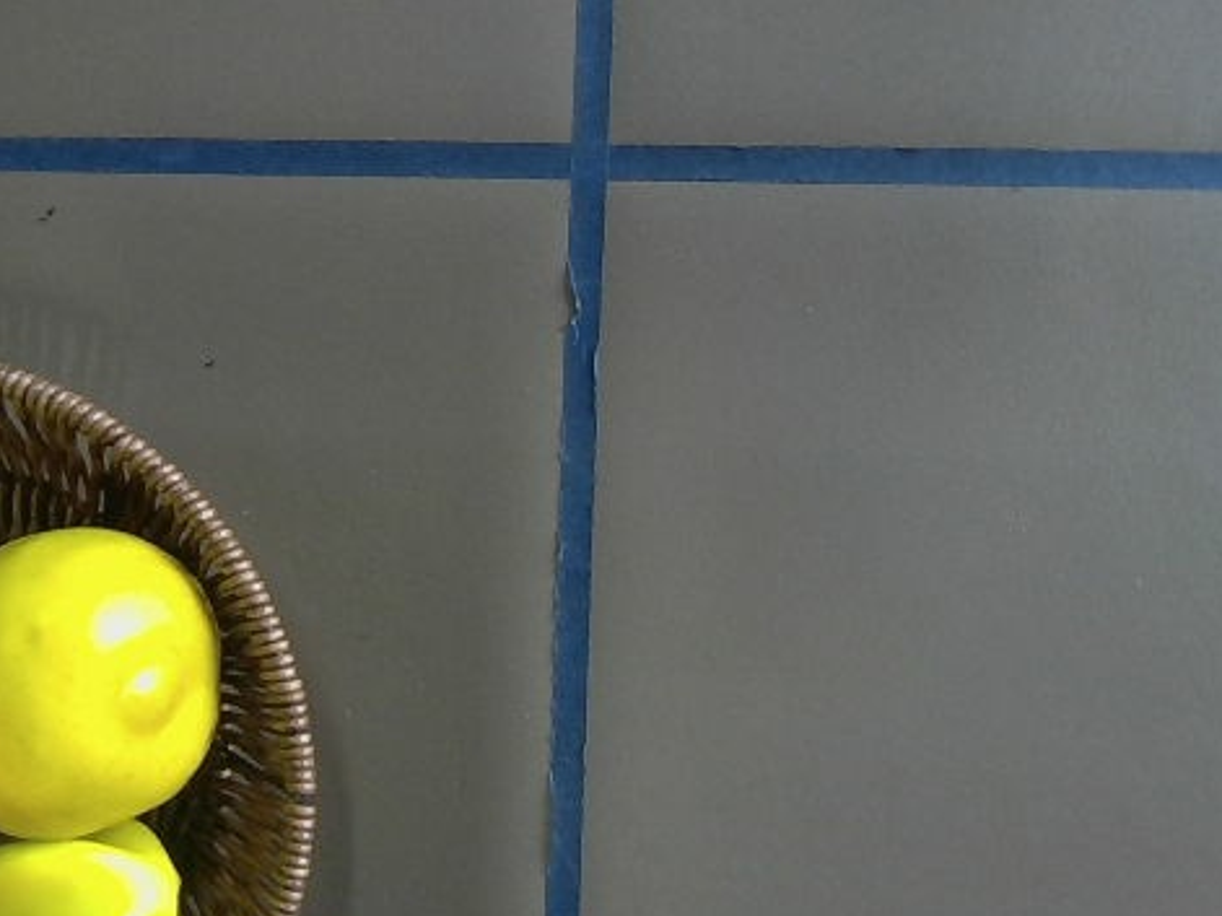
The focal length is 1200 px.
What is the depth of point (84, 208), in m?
0.353
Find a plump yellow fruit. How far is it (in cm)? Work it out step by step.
Location: (66, 644)
Edges: (31, 535), (113, 824)
Apparent size = √((113 − 31)² + (824 − 535)²) = 300 px
Real size ≈ 7.5 cm
Depth = focal length × real size ÷ apparent size = 1200 × 7.5 ÷ 300 = 30.0 cm
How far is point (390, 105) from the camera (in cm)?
34.4
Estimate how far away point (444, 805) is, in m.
0.356
